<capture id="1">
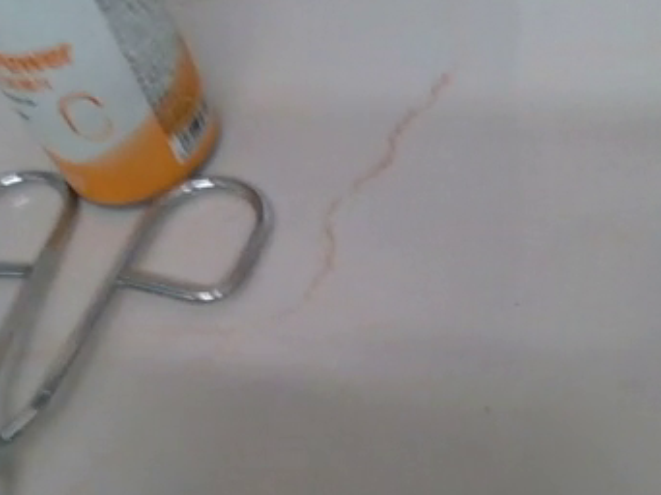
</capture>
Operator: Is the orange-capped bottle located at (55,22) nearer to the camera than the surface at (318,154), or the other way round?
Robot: Between the surface at (318,154) and the orange-capped bottle located at (55,22), the lens is nearest to the orange-capped bottle located at (55,22).
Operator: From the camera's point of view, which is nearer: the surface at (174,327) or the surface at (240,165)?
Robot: Looking at the surface at (174,327) and the surface at (240,165), the camera sits closer to the surface at (174,327).
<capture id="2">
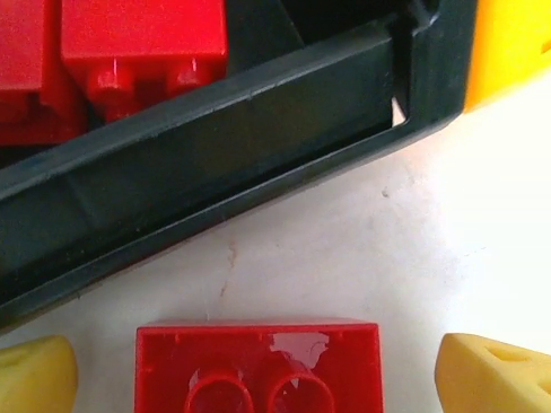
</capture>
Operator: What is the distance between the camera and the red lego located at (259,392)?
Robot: In this image, the depth of the red lego located at (259,392) is roughly 88 mm.
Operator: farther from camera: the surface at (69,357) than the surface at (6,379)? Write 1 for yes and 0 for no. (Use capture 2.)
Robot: 1
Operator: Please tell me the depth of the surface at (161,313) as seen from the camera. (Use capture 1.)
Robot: The z-distance from the camera to the surface at (161,313) is 218 mm.
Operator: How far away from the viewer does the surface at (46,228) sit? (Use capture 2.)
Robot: Along the camera's viewing axis, the surface at (46,228) is 70 mm out.
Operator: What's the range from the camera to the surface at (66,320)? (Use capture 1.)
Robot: The surface at (66,320) is at a depth of 221 mm.
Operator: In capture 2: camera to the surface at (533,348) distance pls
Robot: Relative to the camera, the surface at (533,348) sits at a depth of 119 mm.
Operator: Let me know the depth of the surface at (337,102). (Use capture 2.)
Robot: The estimated depth of the surface at (337,102) from the camera is 81 mm.
